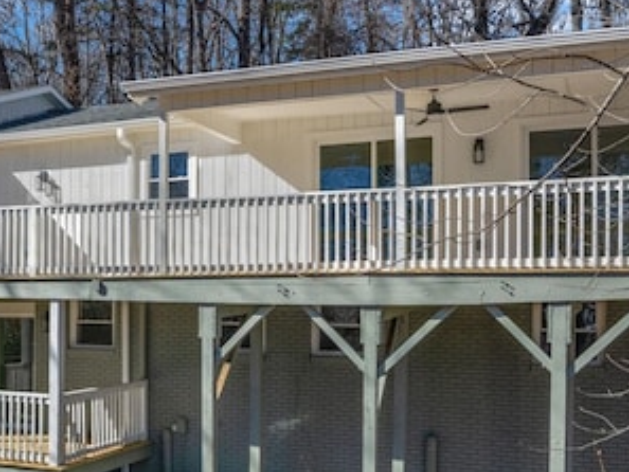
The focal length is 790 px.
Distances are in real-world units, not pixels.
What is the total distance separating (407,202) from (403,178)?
32cm

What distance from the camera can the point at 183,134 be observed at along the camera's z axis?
11661 mm

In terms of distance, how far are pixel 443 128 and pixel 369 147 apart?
3.19 ft

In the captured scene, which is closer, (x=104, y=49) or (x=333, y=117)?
(x=333, y=117)

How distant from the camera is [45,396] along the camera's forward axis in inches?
376

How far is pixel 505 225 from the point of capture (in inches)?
328

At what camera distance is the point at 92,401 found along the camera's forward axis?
10.1 meters

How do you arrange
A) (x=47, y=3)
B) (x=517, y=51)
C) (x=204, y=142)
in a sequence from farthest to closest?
(x=47, y=3) > (x=204, y=142) > (x=517, y=51)

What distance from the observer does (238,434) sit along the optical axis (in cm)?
1079

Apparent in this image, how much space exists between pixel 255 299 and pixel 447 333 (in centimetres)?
264

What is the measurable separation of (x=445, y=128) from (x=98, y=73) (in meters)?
19.4

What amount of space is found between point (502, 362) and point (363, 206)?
2.52 m

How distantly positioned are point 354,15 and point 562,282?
1574 centimetres

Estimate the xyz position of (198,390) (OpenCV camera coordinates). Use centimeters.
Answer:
(-167, 221, 1106)

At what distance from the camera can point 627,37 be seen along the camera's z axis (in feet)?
25.4

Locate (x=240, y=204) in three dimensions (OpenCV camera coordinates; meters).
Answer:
(-0.86, -0.36, 9.04)

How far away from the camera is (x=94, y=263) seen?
954 centimetres

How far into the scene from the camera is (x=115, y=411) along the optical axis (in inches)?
412

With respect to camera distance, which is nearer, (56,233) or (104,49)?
(56,233)

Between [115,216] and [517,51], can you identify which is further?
[115,216]

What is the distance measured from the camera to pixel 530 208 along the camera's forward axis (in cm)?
821

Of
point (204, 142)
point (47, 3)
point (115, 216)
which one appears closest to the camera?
point (115, 216)

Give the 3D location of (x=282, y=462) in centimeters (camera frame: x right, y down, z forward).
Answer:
(-44, 307, 1057)
